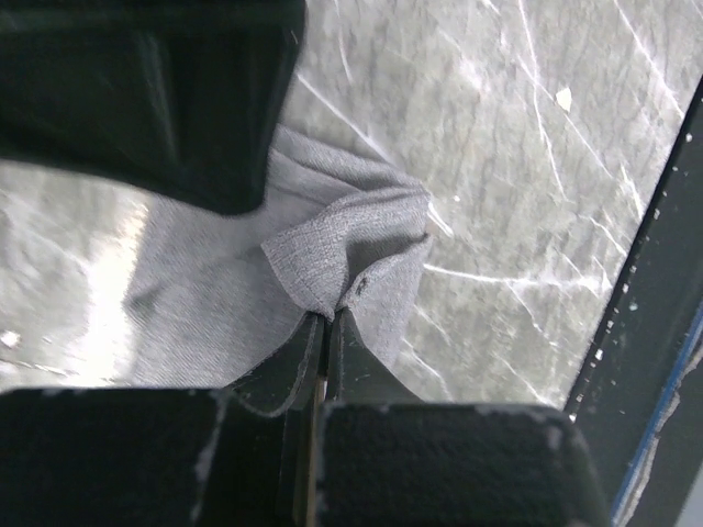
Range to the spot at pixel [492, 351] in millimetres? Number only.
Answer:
211
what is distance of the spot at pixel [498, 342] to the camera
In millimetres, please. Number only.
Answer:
211
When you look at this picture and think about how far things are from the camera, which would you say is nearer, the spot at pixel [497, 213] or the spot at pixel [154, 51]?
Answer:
spot at pixel [154, 51]
